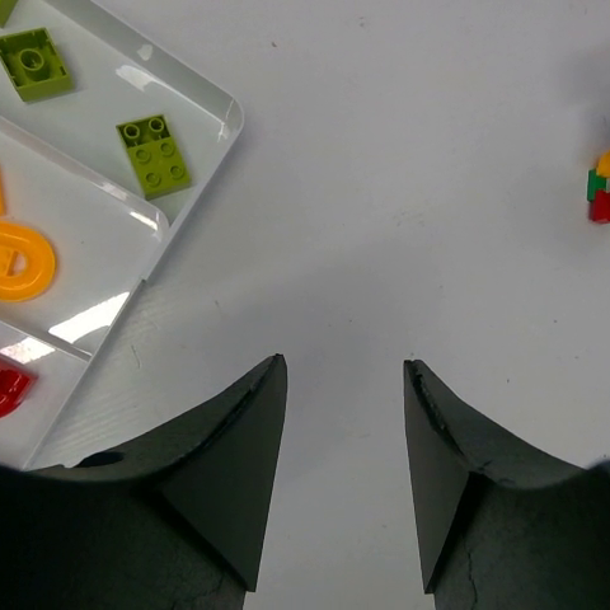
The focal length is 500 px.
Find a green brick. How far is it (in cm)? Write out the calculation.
Position in the image: (151, 146)
Edges: (140, 119), (170, 192)
Apparent size = sqrt((170 - 140)^2 + (192 - 119)^2) = 79 px
Real size: about 5.2 cm
Depth = focal length * real size / apparent size = 500 * 5.2 / 79 = 32.9 cm
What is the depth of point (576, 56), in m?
0.502
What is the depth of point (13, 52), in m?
0.305
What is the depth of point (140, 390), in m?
0.338
